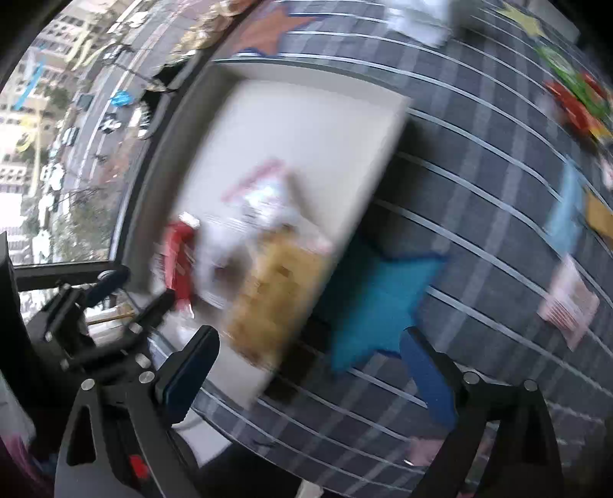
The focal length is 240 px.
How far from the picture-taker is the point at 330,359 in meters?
0.23

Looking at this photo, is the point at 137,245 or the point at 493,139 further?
the point at 137,245

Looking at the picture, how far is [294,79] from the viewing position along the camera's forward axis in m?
0.22

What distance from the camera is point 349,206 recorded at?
0.703 ft

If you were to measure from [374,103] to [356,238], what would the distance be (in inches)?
5.66

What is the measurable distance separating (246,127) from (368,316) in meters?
0.25

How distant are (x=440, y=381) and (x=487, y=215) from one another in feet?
0.61

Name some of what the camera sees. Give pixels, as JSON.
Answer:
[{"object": "yellow biscuit packet", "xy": [276, 299]}]

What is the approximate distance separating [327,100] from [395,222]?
0.15 meters

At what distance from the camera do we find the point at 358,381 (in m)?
0.22

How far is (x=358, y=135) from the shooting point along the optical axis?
207 mm

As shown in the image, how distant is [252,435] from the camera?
27.2cm

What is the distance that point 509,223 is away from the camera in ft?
0.55

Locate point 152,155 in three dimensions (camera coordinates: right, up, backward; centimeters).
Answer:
(-22.8, 15.3, -26.4)

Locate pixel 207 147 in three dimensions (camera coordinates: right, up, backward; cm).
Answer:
(-13.1, 14.6, -26.0)

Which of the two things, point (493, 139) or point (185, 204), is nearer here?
point (493, 139)

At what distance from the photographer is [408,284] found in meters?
0.20
